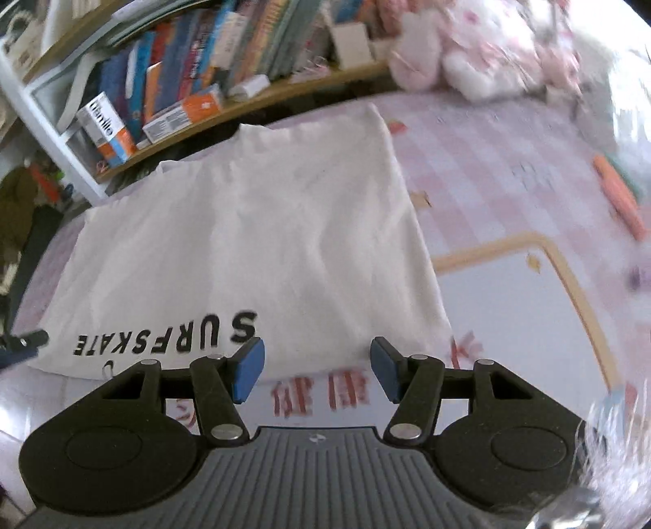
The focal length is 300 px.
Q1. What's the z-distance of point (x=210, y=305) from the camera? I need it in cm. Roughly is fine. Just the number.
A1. 24

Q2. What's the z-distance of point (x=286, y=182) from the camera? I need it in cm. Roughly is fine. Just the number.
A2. 30

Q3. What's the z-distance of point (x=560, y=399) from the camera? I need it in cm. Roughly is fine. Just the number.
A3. 13

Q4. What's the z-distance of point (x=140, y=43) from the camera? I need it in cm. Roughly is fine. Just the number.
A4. 34

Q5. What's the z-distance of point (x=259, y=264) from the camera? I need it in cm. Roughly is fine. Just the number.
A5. 25

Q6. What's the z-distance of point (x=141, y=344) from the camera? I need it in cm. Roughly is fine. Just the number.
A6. 24

